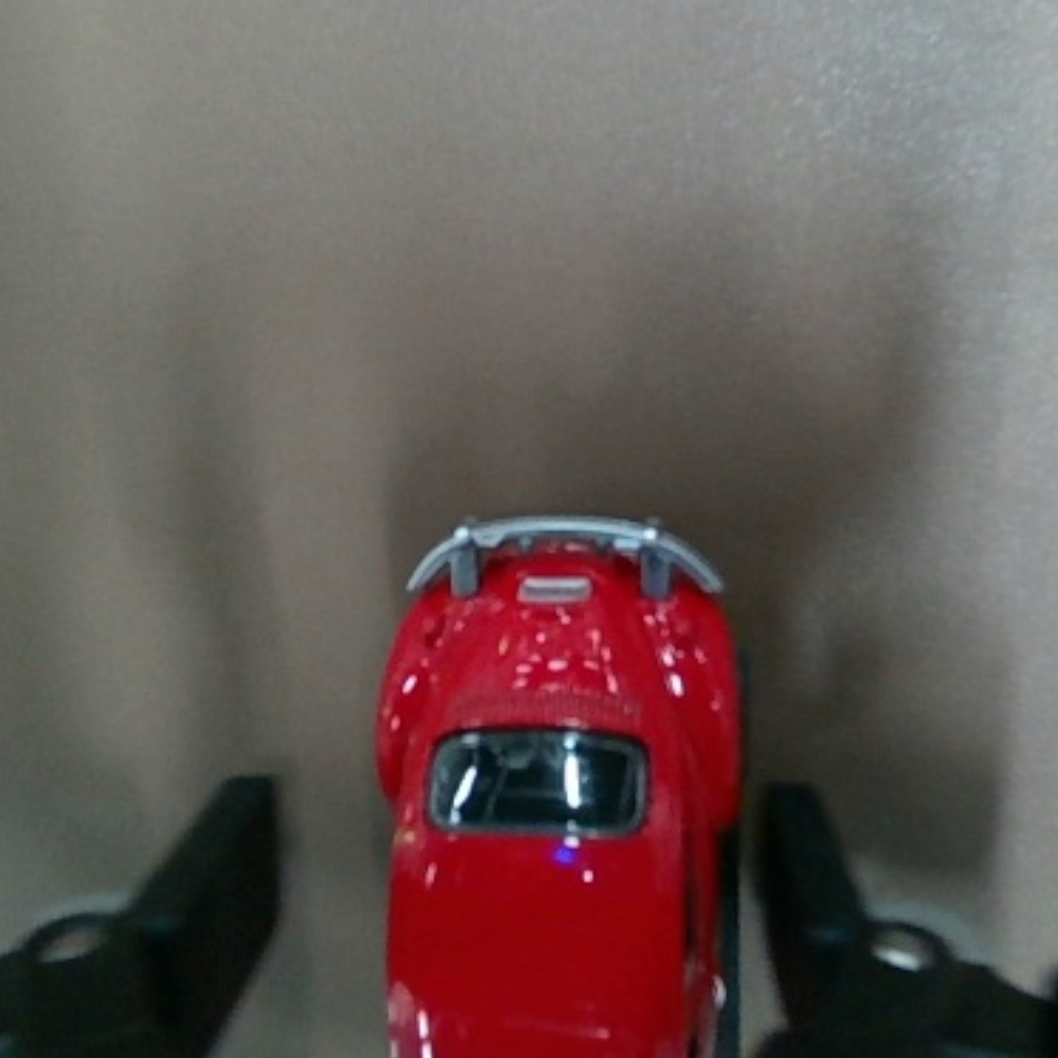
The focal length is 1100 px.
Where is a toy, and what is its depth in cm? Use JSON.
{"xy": [560, 685], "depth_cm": 11.7}
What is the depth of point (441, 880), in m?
0.111
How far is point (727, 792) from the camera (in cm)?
12.5
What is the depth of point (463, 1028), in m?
0.108
